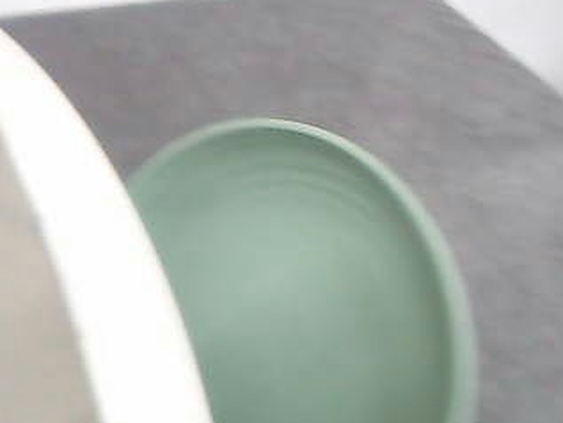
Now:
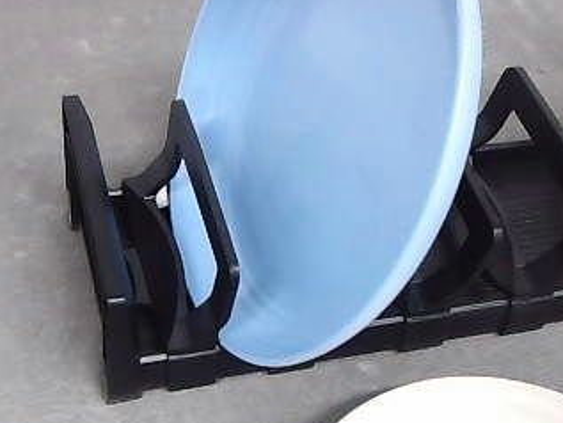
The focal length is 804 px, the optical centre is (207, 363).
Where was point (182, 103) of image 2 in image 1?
out of view
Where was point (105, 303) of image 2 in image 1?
out of view
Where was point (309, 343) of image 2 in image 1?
out of view
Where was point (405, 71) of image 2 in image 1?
out of view
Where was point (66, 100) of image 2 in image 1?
out of view
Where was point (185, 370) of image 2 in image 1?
out of view
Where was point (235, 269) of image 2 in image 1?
out of view
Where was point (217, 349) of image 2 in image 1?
out of view
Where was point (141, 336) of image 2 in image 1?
out of view
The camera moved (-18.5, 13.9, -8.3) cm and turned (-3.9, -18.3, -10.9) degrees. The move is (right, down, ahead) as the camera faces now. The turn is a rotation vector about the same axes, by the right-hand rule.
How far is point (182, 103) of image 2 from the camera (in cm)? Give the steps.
Match in image 1: out of view, so can't triangulate
Depth ≈ 37.9 cm
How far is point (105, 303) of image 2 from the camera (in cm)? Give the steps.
Match in image 1: out of view, so can't triangulate
Depth ≈ 31.6 cm
